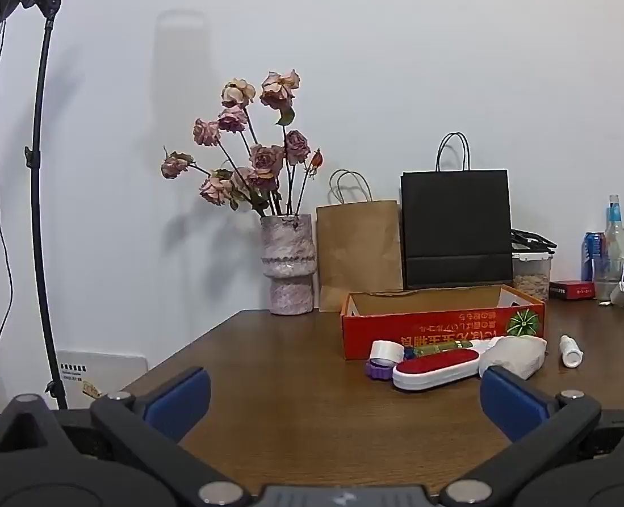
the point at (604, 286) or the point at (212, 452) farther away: The point at (604, 286)
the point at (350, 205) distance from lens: 105.4 cm
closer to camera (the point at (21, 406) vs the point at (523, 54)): The point at (21, 406)
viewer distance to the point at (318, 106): 109.4 cm
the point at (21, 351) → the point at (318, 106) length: 141.2 cm
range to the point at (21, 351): 134.5 cm
